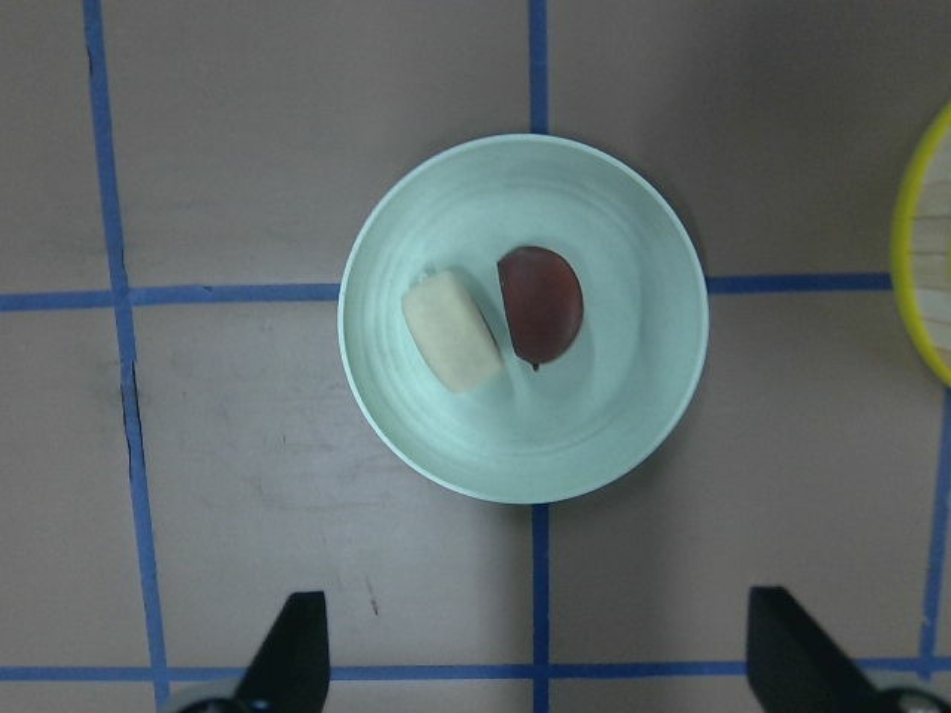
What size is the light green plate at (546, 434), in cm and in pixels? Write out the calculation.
Real size ≈ 19.2 cm
Opposite edges: (339, 319), (708, 319)
Size in pixels = 708 − 339 = 369 px
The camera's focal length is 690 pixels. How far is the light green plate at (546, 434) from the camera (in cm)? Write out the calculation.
Distance = focal length × real size / size in pixels = 690 × 19.2 / 369 = 35.9 cm
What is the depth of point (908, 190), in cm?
36.6
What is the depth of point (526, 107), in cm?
36.1
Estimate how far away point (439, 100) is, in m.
0.36
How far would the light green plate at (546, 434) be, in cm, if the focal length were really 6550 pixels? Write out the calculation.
Distance = focal length × real size / size in pixels = 6550 × 19.2 / 369 = 340.8 cm
